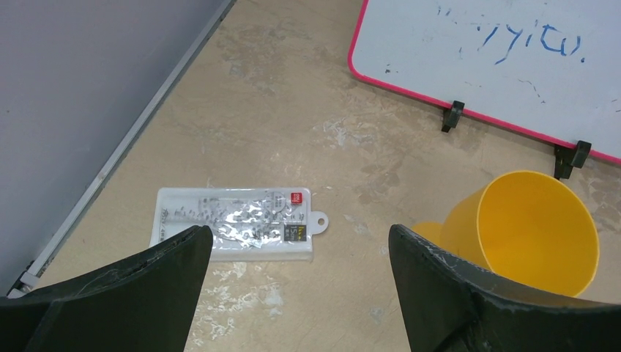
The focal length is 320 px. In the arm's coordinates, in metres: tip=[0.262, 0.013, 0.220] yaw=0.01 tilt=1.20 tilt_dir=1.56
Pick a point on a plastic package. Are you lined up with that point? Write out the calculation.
Plastic package: at (261, 220)
Spot straight below the gripper: (296, 270)
Offset right in the image ~ -0.040 m
Offset up in the image ~ 0.053 m
Image right, in the arm's axes = (cos(yaw), sin(yaw)) = (cos(0.01), sin(0.01)) = (1.000, 0.010)
Image up, in the arm's axes = (-sin(yaw), cos(yaw)) = (-0.010, 1.000)
Move = offset right * image right + offset up * image up = -0.040 * (1.000, 0.010) + 0.053 * (-0.010, 1.000) = (-0.041, 0.053) m
New position = tip + move = (0.262, 0.013) + (-0.041, 0.053) = (0.221, 0.066) m
Distance to move = sqrt((-0.041)**2 + 0.053**2) = 0.067 m
Lined up (within 0.02 m)? 0.067 >= 0.02, so no
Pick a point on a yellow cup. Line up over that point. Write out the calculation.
Yellow cup: at (518, 229)
Spot straight below the gripper: (296, 270)
Offset right in the image ~ 0.181 m
Offset up in the image ~ 0.023 m
Image right, in the arm's axes = (cos(yaw), sin(yaw)) = (cos(0.01), sin(0.01)) = (1.000, 0.010)
Image up, in the arm's axes = (-sin(yaw), cos(yaw)) = (-0.010, 1.000)
Move = offset right * image right + offset up * image up = 0.181 * (1.000, 0.010) + 0.023 * (-0.010, 1.000) = (0.181, 0.025) m
New position = tip + move = (0.262, 0.013) + (0.181, 0.025) = (0.443, 0.038) m
Distance to move = sqrt(0.181**2 + 0.025**2) = 0.183 m
Lined up before moving (within 0.02 m)? 0.183 >= 0.02, so no
